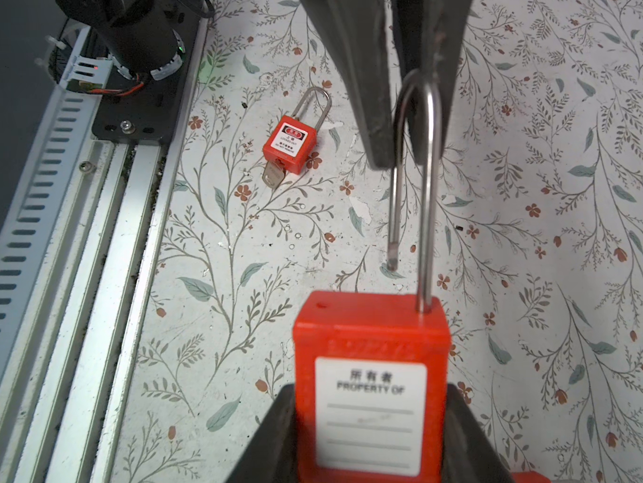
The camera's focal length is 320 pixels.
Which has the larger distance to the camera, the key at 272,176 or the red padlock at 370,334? The key
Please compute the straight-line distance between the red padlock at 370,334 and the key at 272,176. 269 mm
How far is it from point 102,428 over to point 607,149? 580 mm
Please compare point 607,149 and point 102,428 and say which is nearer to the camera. Point 102,428
